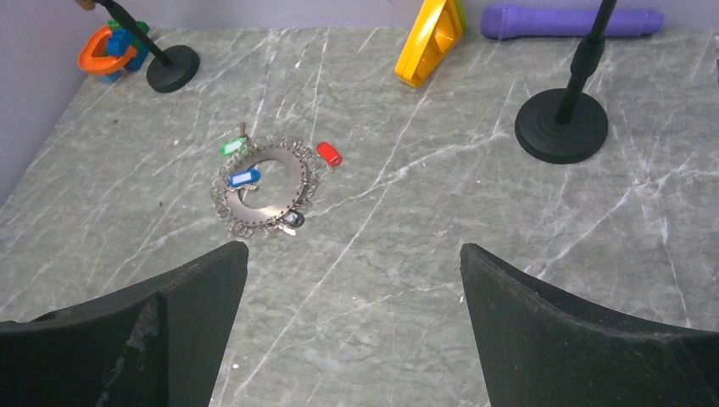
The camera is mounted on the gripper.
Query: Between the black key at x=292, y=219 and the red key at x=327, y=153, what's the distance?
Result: 111 millimetres
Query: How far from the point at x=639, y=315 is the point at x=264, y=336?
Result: 428 millimetres
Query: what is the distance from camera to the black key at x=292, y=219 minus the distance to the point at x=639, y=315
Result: 143 millimetres
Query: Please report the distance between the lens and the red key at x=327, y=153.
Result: 552 millimetres
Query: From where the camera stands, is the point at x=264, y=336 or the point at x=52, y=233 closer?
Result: The point at x=264, y=336
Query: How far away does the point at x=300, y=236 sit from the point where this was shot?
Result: 512 millimetres
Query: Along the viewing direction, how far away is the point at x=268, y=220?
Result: 531 millimetres
